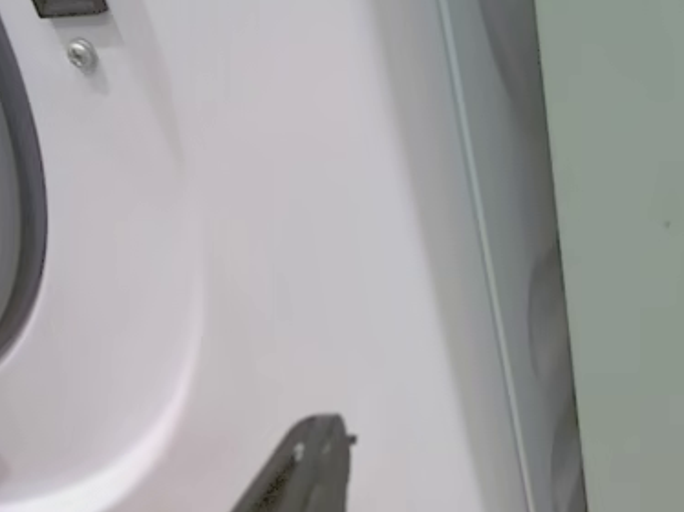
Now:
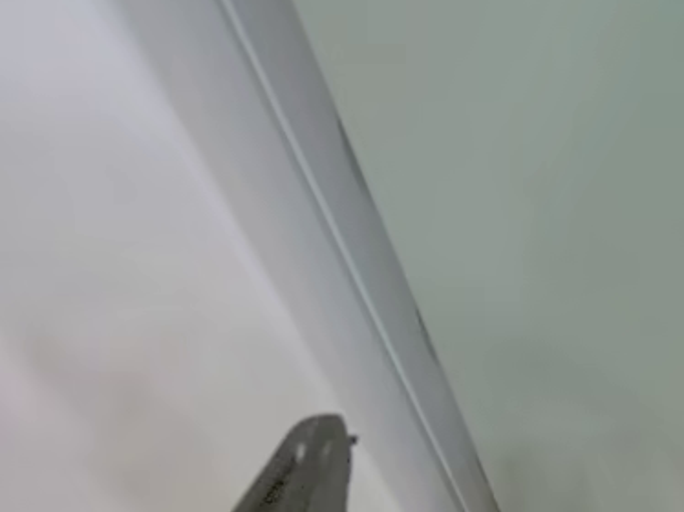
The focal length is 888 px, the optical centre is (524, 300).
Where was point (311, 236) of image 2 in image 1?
[506, 413]
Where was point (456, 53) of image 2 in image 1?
[680, 310]
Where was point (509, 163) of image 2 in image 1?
out of view
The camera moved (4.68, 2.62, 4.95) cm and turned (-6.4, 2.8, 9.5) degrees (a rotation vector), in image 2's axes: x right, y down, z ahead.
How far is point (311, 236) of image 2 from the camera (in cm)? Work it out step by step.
Same point in image 1: (506, 413)
Lens distortion: small
Corrected for the turn = (506, 413) rotated by (6.4, -2.8, -9.5) degrees = (474, 319)
Disparity in x = 474 − 311 = 163 px
Pixels from centre = 474 − 524 = -50 px
Depth = (focal length × move right − pixels from centre × move ahead) / disparity = (888 × 4.68 − (-50) × 4.95) / 163 = (4155.84 − (-247.5)) / 163 = 4403.34 / 163 = 27.0 cm
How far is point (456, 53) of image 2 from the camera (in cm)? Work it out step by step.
Same point in image 1: (680, 310)
Lens distortion: small
Corrected for the turn = (680, 310) rotated by (6.4, -2.8, -9.5) degrees = (628, 189)
Disparity in x = 628 − 456 = 172 px
Pixels from centre = 628 − 524 = 104 px
Depth = (focal length × move right − pixels from centre × move ahead) / disparity = (888 × 4.68 − 104 × 4.95) / 172 = (4155.84 − 514.8) / 172 = 3641.04 / 172 = 21.2 cm
